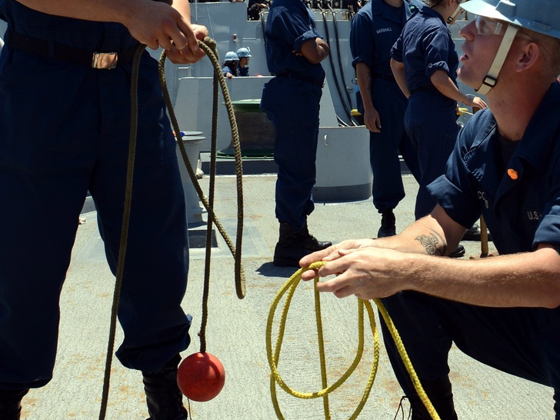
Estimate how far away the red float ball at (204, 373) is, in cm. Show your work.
Opposite edges: (201, 351), (201, 401)
Real size ≈ 12.2 cm
Apparent size = 401 - 351 = 50 px
Focal length ≈ 850 px
Distance = focal length · real size / apparent size = 850 · 12.2 / 50 = 207.4 cm
